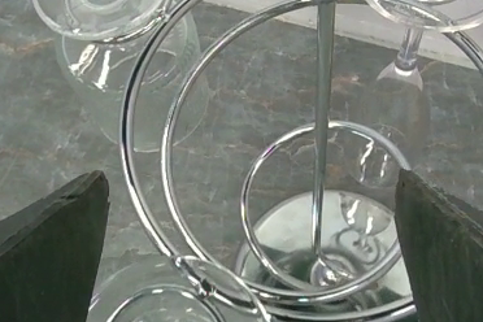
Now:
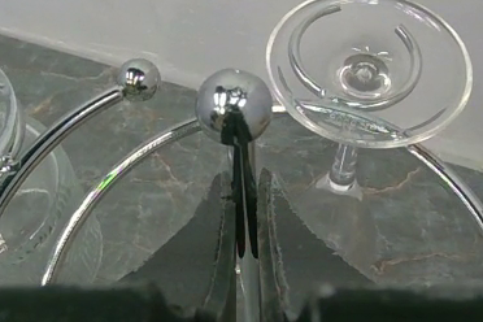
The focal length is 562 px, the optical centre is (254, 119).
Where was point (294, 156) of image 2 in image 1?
[310, 62]
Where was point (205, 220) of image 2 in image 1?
on the gripper
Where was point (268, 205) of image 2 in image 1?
on the gripper
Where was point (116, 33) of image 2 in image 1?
out of view
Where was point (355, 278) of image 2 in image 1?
on the gripper
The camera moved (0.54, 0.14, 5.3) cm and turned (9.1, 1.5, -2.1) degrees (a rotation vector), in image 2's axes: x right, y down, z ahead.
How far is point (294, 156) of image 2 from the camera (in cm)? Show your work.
Same point in image 1: (310, 62)
Lens distortion: small
With the camera's turn undone = (310, 62) rotated by (-9.1, -1.5, 2.1) degrees = (295, 153)
Parallax in y = 153 - 156 = -3 px, too small to triangulate
Estimated depth ~ 46.6 cm
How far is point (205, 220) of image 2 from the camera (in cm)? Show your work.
Same point in image 1: it moves with the camera, so can't triangulate
Estimated depth ~ 10.6 cm
